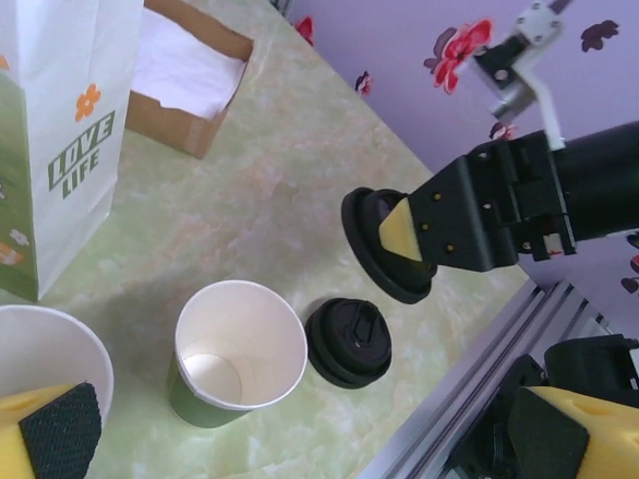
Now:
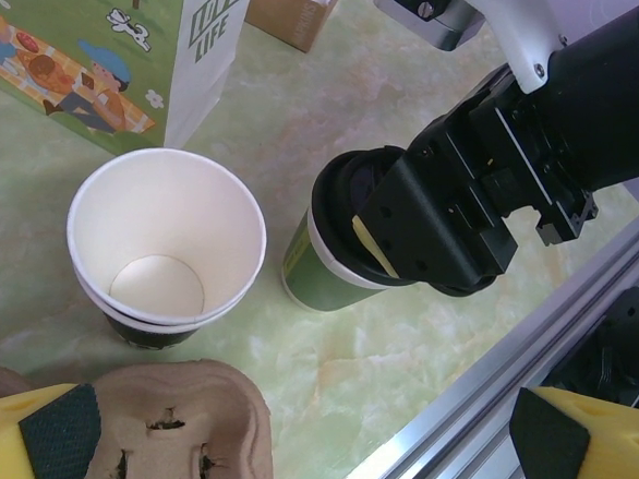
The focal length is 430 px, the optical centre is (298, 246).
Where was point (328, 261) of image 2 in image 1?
[192, 392]
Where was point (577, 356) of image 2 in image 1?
[474, 433]
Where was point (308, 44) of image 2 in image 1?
[202, 150]
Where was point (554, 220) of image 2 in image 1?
moved
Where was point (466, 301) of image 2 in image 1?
[363, 393]
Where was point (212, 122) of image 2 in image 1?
[100, 238]
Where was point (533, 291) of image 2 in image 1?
[430, 372]
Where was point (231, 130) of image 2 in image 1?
[121, 243]
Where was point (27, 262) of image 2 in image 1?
out of view
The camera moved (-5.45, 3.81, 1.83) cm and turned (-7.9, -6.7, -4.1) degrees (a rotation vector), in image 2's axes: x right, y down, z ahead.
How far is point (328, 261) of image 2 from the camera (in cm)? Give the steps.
Match in image 1: (192, 392)
Lens distortion: small
With the camera's turn undone = (192, 392) rotated by (7.9, 6.7, 4.1) degrees = (239, 320)
Shift in x = 239 − 328 = -89 px
Pixels from centre = 239 − 298 = -59 px
Depth = (focal length × move right − pixels from centre × move ahead) / shift = (430 × (-5.45) − (-59) × 1.83) / (-89) = (-2343.5 − (-107.97)) / (-89) = -2235.53 / (-89) = 25.1 cm
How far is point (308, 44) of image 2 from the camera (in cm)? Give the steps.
Match in image 1: (202, 150)
Lens distortion: small
With the camera's turn undone = (202, 150) rotated by (7.9, 6.7, 4.1) degrees = (260, 83)
Shift in x = 260 − 308 = -48 px
Pixels from centre = 260 − 298 = -38 px
Depth = (focal length × move right − pixels from centre × move ahead) / shift = (430 × (-5.45) − (-38) × 1.83) / (-48) = (-2343.5 − (-69.54)) / (-48) = -2273.96 / (-48) = 47.4 cm
